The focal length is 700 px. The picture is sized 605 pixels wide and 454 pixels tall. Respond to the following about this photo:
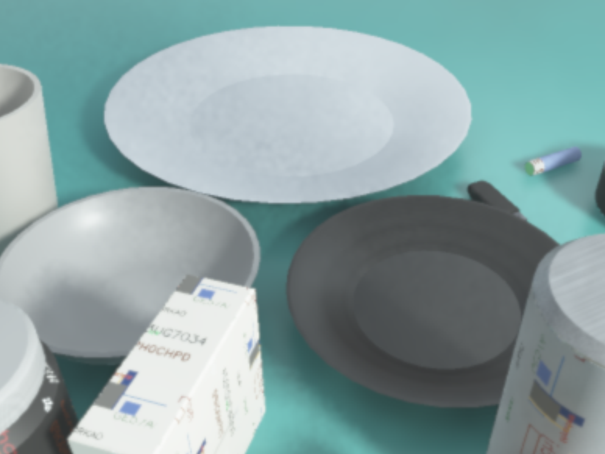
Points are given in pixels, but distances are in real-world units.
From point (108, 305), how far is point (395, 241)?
0.163 metres

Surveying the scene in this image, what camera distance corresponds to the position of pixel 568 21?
0.694 metres

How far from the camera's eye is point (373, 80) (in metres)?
0.573

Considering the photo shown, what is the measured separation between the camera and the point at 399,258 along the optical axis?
15.82 inches

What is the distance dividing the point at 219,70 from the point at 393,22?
203mm

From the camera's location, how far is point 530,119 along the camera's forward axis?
0.537 meters

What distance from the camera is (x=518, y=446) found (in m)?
0.236

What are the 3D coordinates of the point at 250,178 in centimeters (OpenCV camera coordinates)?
(-3.4, -3.1, 46.2)

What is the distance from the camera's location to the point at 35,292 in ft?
1.212

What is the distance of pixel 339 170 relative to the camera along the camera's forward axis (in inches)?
18.67

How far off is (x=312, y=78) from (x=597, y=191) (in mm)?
253

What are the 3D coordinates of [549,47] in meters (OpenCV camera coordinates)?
(0.232, -0.169, 0.643)

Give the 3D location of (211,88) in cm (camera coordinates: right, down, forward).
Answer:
(-7.2, -11.0, 56.7)

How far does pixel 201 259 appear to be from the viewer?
39.8cm

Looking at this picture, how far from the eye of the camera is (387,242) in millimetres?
407
